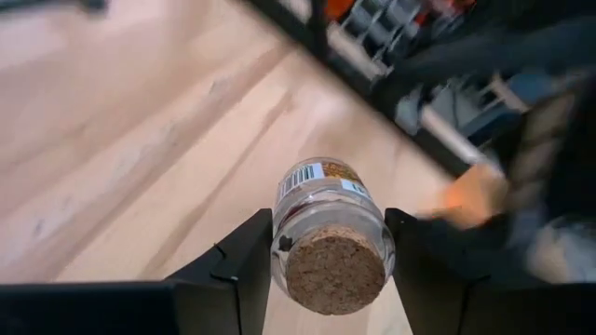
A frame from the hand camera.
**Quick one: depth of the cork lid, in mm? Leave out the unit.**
84

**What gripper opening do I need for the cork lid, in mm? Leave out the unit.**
27

